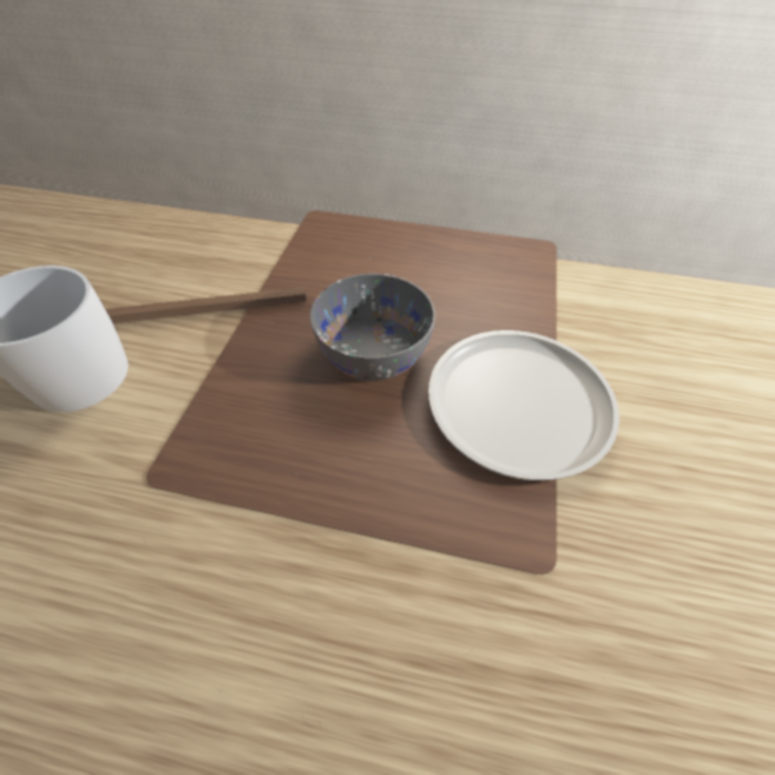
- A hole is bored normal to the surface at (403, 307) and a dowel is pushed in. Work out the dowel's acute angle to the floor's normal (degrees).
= 69
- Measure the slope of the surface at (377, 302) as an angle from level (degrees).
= 69
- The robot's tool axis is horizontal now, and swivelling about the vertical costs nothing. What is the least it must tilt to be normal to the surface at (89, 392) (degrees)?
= 7
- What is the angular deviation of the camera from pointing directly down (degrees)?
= 39
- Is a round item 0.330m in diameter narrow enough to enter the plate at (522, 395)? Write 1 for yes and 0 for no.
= 0
